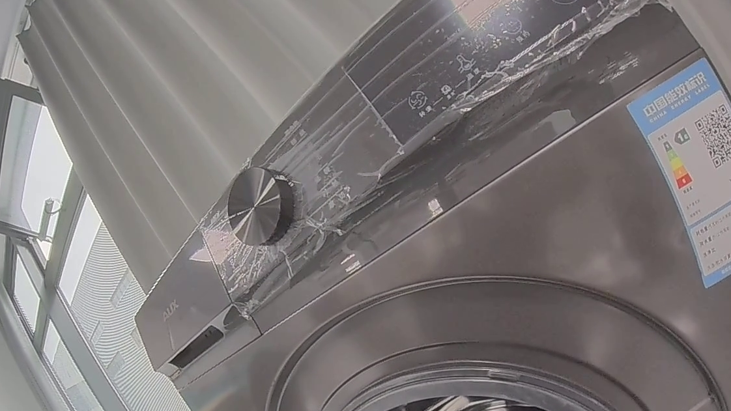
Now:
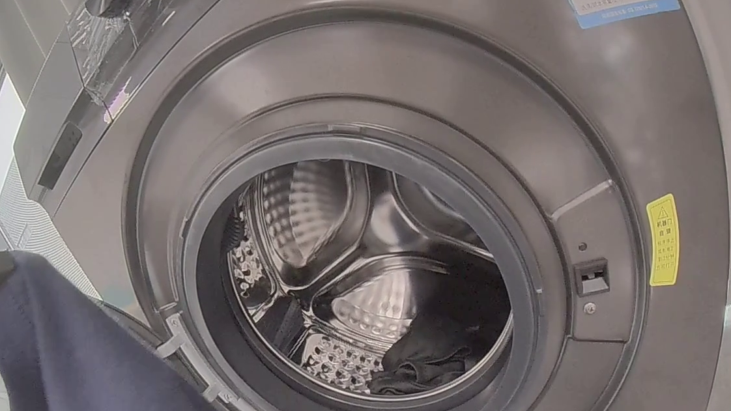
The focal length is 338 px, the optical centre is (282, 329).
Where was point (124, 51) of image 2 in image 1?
[277, 279]
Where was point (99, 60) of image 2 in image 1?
[249, 281]
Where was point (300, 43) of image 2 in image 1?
[457, 299]
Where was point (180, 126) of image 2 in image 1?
[332, 348]
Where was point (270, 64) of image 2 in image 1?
[424, 311]
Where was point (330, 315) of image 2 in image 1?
out of view
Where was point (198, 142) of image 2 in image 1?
[350, 363]
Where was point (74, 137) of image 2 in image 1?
[214, 335]
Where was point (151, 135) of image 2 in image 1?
[301, 351]
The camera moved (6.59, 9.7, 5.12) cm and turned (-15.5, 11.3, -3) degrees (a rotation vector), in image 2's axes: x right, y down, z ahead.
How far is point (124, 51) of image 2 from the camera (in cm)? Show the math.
Same point in image 1: (277, 279)
Lens distortion: too large to triangulate
Depth by eye: about 19.5 cm
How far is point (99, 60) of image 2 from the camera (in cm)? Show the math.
Same point in image 1: (249, 281)
Lens distortion: too large to triangulate
Depth by eye: about 20.2 cm
